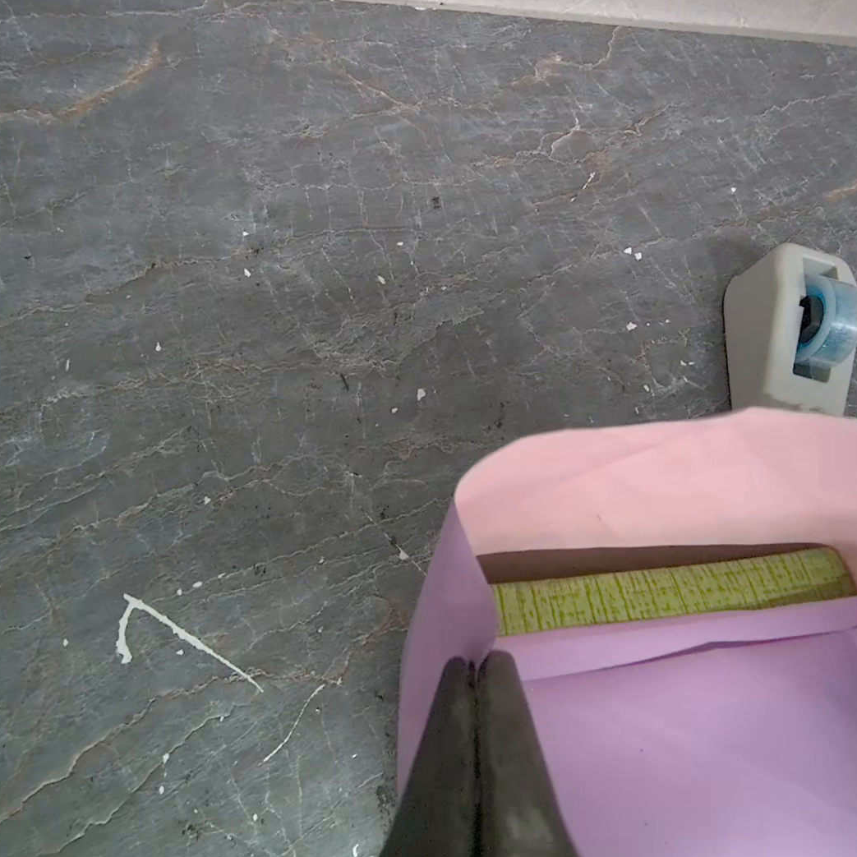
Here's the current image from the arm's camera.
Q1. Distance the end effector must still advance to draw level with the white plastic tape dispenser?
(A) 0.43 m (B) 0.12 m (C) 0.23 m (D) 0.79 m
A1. C

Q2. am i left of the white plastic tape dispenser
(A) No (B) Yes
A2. B

